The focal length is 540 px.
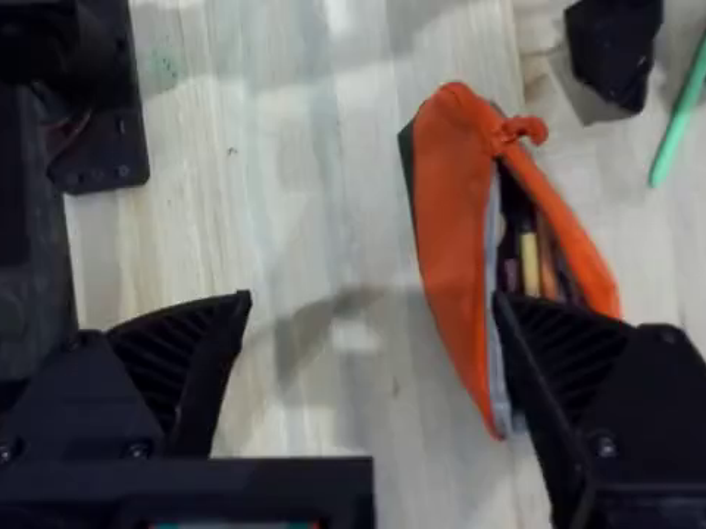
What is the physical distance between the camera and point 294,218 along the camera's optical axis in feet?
1.340

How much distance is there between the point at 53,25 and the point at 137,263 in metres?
0.174

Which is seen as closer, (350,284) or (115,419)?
(115,419)

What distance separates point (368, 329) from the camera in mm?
404

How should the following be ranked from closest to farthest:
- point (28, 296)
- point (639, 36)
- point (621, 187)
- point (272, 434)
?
point (639, 36), point (621, 187), point (272, 434), point (28, 296)

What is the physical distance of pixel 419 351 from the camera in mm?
400

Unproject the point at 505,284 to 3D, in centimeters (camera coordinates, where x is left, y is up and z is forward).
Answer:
(-10.2, -1.3, 35.9)

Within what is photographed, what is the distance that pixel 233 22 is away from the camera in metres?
0.411

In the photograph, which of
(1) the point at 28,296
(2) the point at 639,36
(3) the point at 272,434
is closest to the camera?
(2) the point at 639,36

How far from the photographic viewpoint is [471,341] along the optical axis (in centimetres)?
31.8

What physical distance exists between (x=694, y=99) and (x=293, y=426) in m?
0.377

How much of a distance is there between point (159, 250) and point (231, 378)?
0.113 metres

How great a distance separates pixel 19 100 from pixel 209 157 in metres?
1.210

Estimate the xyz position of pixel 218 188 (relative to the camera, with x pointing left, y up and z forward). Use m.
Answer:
(0.103, 0.058, 0.414)

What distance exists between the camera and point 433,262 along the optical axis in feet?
1.169

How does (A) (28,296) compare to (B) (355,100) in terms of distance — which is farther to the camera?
(A) (28,296)

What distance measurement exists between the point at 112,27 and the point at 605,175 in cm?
38.3

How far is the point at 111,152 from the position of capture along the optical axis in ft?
1.352

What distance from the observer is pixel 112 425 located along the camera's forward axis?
4.72 inches

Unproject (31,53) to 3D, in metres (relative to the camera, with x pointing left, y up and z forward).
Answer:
(0.189, 0.125, 0.319)

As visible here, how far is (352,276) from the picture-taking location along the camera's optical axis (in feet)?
1.328

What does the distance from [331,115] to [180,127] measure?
0.386 ft
